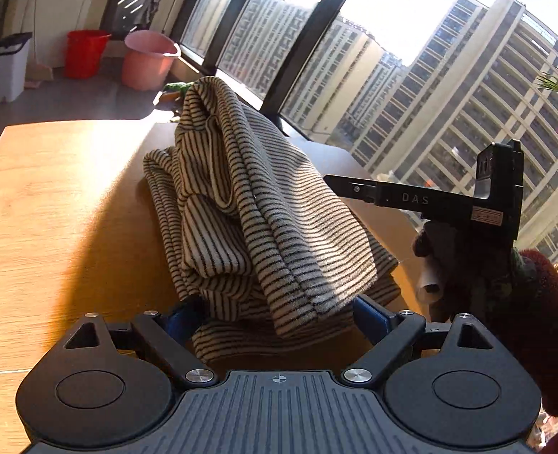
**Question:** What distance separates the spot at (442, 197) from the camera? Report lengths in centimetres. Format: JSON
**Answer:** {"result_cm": 18.3}

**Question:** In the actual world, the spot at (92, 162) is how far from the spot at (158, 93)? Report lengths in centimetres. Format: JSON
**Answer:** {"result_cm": 168.4}

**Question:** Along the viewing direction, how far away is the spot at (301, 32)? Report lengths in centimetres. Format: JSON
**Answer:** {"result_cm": 103.0}

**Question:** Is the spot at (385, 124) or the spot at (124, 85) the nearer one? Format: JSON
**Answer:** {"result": "spot at (385, 124)"}

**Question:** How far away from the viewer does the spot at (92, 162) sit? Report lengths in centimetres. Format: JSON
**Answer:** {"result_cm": 18.9}

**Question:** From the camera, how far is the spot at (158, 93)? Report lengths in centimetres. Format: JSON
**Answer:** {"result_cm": 149.9}

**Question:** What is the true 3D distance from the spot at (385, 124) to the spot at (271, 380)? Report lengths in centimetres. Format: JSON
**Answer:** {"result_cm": 116.0}

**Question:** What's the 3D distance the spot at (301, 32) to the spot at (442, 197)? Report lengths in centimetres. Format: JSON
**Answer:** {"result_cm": 124.2}

